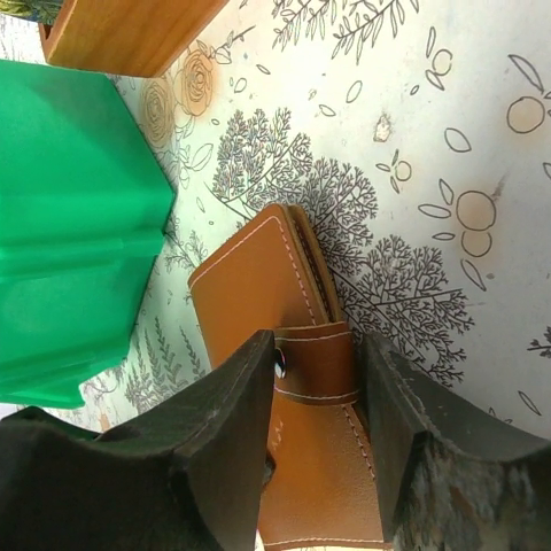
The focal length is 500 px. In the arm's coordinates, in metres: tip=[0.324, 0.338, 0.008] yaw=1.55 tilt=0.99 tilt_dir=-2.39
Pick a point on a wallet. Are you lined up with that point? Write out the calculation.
Wallet: at (262, 286)
Spot straight below the gripper: (320, 342)
Offset right in the image ≈ -0.023 m
Offset up in the image ≈ 0.014 m
Image right, in the arm's axes = (cos(yaw), sin(yaw)) = (cos(1.55), sin(1.55)) = (0.021, 1.000)
Image up, in the arm's axes = (-sin(yaw), cos(yaw)) = (-1.000, 0.021)
Move = offset right · image right + offset up · image up = -0.023 · (0.021, 1.000) + 0.014 · (-1.000, 0.021) = (-0.014, -0.023) m
Goal = tip + move = (0.324, 0.338) + (-0.014, -0.023) = (0.310, 0.315) m
Length of the move = √((-0.014)² + (-0.023)²) = 0.027 m
Lined up (within 0.02 m)? 0.027 ≥ 0.02, so no
